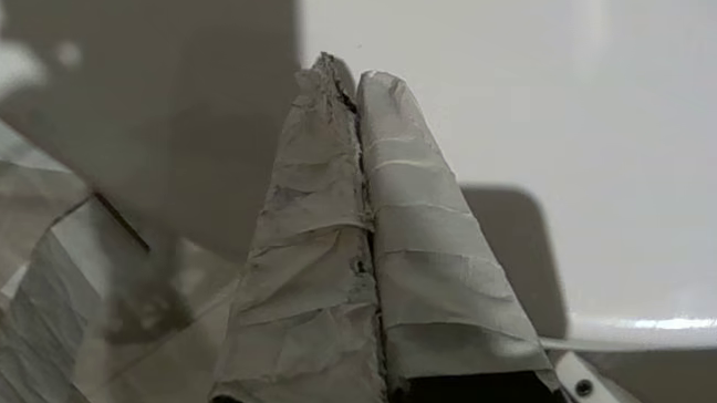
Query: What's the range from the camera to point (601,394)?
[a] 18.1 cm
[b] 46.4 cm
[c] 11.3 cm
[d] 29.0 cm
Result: [b]
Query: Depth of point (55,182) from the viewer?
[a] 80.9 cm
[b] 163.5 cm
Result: [a]
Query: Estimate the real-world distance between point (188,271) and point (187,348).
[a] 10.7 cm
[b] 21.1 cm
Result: [a]
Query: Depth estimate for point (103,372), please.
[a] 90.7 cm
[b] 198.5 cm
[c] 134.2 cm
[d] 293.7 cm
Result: [a]
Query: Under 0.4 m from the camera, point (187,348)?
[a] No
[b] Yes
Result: [a]
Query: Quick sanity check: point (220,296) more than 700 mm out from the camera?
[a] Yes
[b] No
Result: [a]
